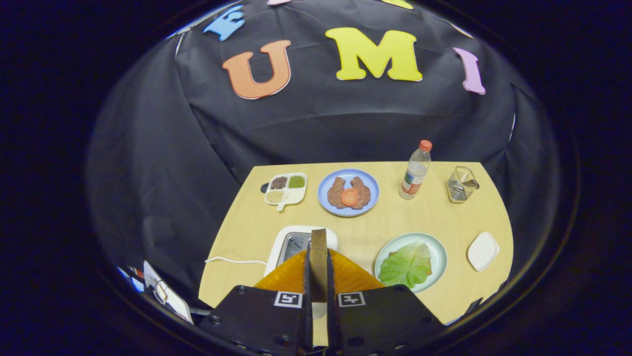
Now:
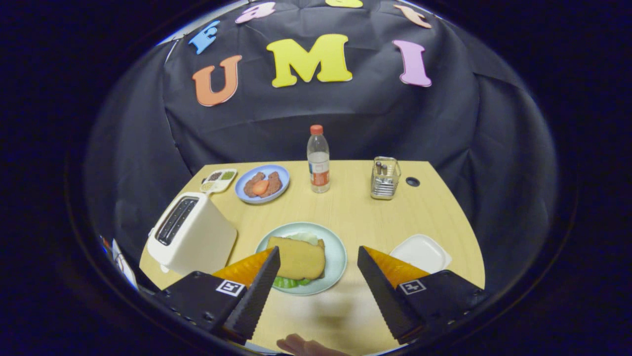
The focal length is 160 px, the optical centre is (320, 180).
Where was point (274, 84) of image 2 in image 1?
[339, 76]
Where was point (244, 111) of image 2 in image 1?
[302, 106]
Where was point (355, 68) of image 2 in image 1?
[423, 70]
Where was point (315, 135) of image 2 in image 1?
[423, 150]
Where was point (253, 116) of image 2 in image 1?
[314, 112]
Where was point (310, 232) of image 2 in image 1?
[418, 241]
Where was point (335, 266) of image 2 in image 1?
[437, 265]
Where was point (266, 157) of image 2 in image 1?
[331, 157]
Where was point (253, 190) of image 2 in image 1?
[342, 201]
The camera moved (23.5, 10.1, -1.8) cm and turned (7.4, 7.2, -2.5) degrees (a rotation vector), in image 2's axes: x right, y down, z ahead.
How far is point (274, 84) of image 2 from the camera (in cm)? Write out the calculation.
In image 1: (339, 76)
Lens distortion: too large to triangulate
Depth ≈ 57.0 cm
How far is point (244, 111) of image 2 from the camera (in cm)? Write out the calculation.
In image 1: (302, 106)
Lens distortion: too large to triangulate
Depth ≈ 64.8 cm
